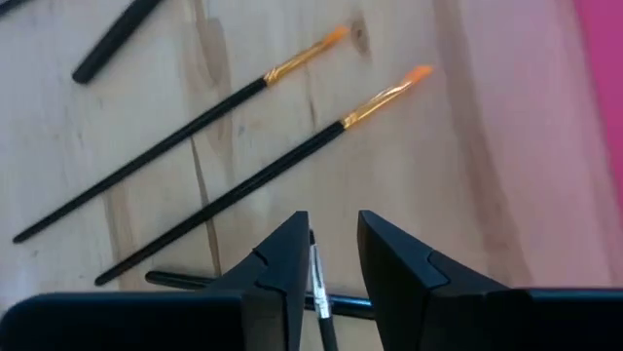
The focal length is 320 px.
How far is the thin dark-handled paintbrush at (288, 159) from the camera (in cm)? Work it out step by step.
Real span ≈ 17.9 cm
Edges: (97, 285), (430, 67)
Apparent span = √((430 - 97)² + (285 - 67)²) = 398 px
Distance = focal length · real span / apparent span = 320 · 17.9 / 398 = 14.4 cm
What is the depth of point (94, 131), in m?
0.142
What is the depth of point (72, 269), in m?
0.141
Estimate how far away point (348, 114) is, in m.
0.143
